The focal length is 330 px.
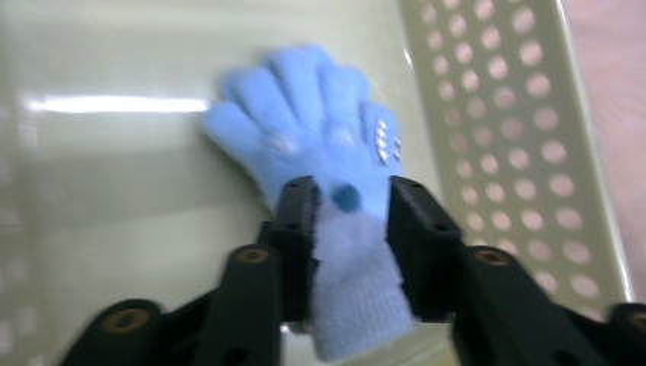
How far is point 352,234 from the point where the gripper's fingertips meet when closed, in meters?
0.014

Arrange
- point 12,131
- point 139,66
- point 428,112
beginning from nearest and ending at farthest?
point 12,131
point 139,66
point 428,112

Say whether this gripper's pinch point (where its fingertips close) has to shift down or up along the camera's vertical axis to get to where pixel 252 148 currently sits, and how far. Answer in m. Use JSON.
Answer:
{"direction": "up", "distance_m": 0.020}

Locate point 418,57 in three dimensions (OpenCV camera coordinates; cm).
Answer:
(5.8, -7.6, 20.0)

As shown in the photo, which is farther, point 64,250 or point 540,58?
point 540,58

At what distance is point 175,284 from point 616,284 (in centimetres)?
18.3

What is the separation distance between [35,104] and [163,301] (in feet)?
0.297

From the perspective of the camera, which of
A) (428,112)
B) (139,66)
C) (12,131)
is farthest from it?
(428,112)

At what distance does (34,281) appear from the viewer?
11.9cm

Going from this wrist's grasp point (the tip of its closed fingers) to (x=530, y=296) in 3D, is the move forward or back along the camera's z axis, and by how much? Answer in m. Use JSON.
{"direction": "back", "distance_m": 0.056}

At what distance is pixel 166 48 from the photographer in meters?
0.147

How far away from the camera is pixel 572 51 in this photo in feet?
0.452

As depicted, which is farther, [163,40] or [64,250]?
[163,40]

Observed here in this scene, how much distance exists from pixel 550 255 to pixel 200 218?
16.2 cm

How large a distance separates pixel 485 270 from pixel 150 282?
127mm

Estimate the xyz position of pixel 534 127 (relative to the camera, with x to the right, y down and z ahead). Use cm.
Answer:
(9.7, -2.6, 15.1)

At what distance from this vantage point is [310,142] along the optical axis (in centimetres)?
11.9

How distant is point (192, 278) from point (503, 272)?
12.3 centimetres

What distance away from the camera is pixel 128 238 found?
13.3cm

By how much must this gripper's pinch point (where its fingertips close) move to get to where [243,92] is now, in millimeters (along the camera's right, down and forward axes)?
(-43, -45, 23)

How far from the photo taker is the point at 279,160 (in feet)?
0.379

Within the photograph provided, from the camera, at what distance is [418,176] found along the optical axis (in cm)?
19.9

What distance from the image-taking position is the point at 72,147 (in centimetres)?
12.8

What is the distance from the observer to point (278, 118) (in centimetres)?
13.1

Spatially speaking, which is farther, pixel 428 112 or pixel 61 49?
pixel 428 112

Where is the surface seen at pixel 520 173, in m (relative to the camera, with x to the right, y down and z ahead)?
(0.095, -0.005, 0.159)
